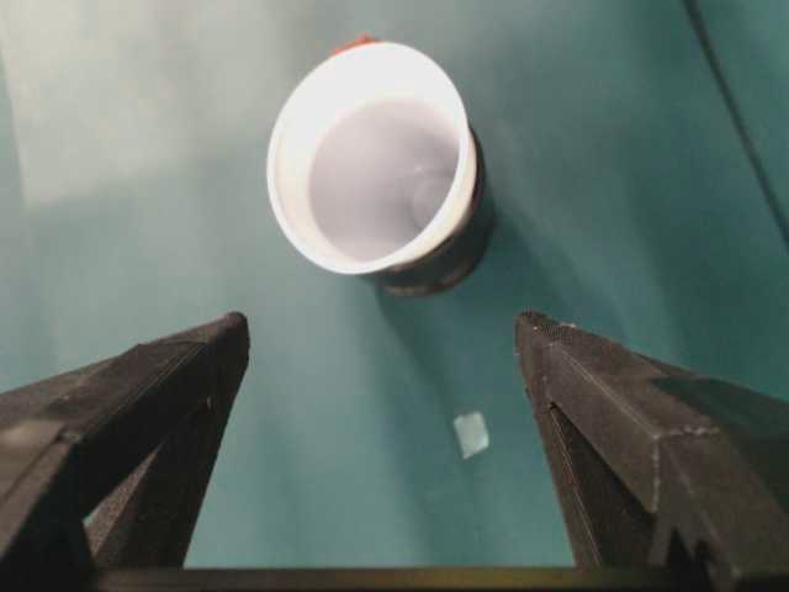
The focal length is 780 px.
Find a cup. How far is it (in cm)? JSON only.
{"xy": [370, 153], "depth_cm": 32.3}
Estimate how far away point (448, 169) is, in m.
0.34
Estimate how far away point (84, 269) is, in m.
0.39
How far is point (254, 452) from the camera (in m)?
0.35
